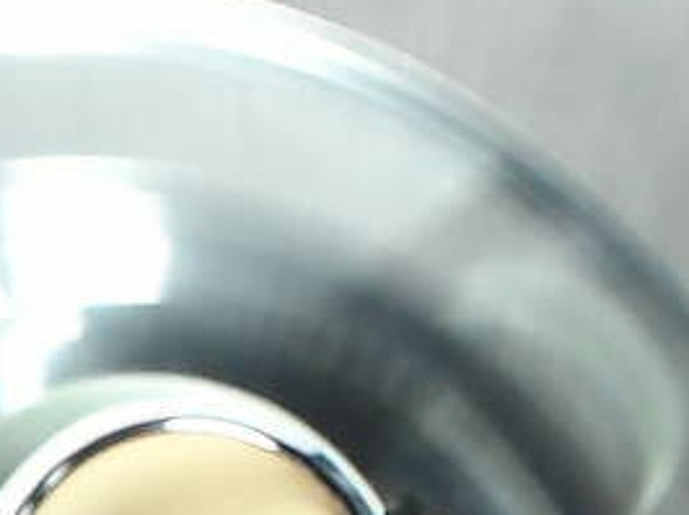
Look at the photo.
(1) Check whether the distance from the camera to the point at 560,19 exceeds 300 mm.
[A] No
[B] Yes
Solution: [B]
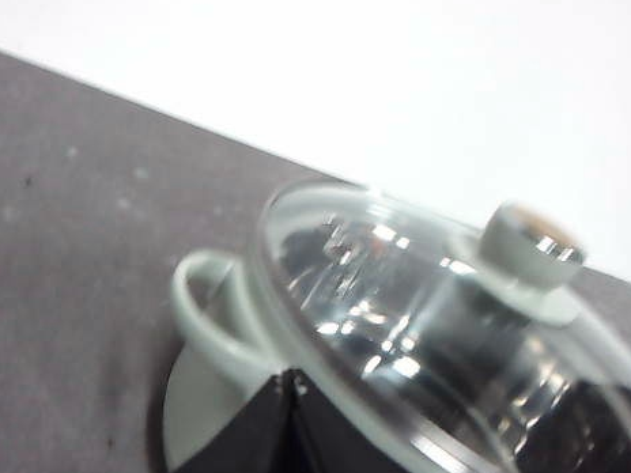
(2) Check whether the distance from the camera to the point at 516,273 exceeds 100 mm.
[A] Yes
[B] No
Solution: [A]
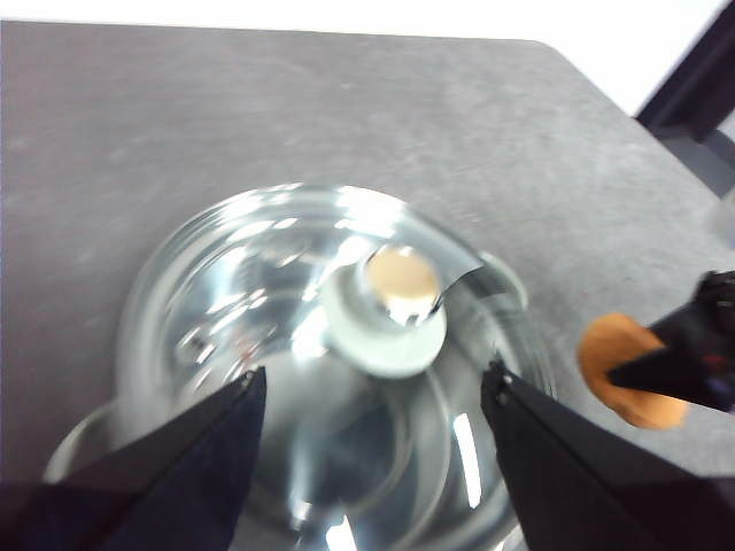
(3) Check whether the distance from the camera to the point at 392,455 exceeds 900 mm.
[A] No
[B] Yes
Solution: [A]
